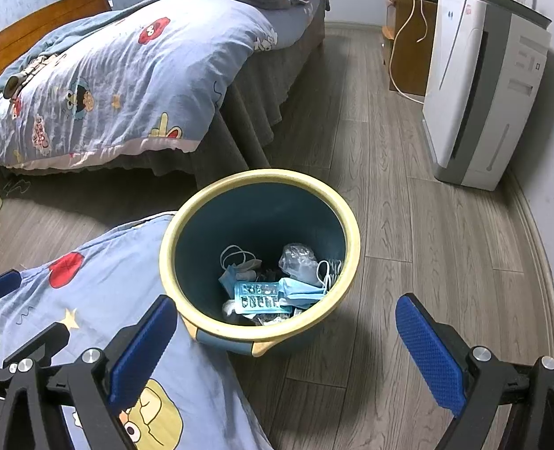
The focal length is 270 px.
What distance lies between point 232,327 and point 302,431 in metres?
0.309

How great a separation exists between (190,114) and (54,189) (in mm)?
1086

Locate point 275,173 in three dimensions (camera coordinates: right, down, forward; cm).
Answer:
(-0.3, -7.9, 41.6)

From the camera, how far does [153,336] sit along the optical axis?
0.284 ft

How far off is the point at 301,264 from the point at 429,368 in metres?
0.390

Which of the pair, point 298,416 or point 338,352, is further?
point 338,352

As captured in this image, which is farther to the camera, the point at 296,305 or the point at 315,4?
the point at 315,4

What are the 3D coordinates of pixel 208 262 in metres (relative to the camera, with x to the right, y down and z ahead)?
(-0.119, 0.065, 0.459)

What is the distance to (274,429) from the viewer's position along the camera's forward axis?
40.0 cm

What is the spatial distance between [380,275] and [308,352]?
0.234 meters

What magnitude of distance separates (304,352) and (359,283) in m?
0.193

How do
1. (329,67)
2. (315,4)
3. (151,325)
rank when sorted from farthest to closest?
(329,67)
(315,4)
(151,325)

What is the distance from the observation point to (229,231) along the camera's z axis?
0.470 m

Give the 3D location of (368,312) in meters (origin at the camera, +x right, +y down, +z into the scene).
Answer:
(0.190, 0.184, 0.527)

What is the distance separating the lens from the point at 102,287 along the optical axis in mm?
354

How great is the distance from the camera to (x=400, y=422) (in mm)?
373

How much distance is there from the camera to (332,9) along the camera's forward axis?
2092 millimetres

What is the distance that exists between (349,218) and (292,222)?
0.448 feet

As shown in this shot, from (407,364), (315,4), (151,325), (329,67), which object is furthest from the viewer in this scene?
(329,67)

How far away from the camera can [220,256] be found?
0.488m

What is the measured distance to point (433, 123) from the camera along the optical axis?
775mm

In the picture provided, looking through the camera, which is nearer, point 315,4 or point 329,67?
point 315,4

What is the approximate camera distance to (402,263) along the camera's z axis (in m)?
0.588
